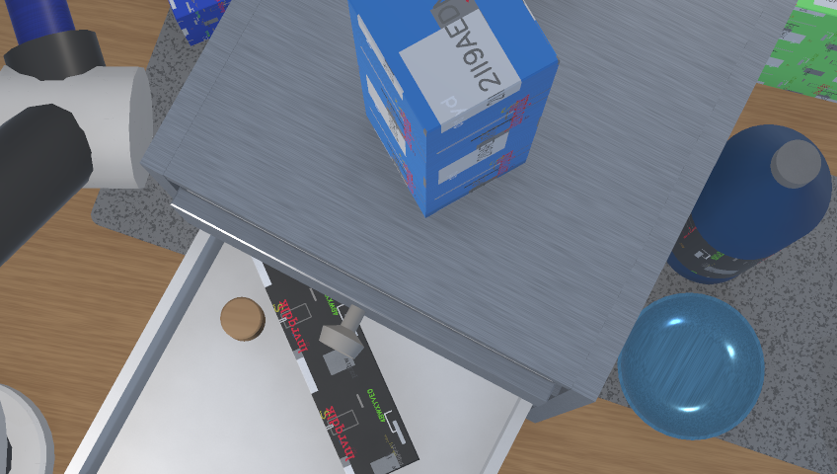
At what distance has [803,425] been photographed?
124.8 cm

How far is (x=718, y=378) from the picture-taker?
1250mm

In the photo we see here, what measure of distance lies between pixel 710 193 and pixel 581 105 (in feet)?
0.789

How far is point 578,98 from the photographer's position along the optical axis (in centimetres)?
83.8

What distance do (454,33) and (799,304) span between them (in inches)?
28.73

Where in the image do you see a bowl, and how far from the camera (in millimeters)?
(691, 366), 1251 millimeters

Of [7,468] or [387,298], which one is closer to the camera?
[387,298]

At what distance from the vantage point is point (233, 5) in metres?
0.847

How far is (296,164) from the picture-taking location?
83.2 cm

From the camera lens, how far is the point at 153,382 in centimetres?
98.1

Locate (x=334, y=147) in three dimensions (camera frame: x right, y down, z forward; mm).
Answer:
(-48, -51, 834)

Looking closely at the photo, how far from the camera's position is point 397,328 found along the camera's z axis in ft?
2.844

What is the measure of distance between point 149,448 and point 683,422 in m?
0.483

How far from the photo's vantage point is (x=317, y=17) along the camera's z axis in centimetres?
84.6

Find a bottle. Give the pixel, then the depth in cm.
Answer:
(753, 203), 101.1 cm

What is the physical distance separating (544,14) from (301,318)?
0.258 m

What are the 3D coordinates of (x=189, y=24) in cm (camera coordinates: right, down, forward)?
(-19.7, -18.2, 124.5)

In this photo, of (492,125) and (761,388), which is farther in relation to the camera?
(761,388)

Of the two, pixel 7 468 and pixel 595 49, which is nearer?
pixel 595 49
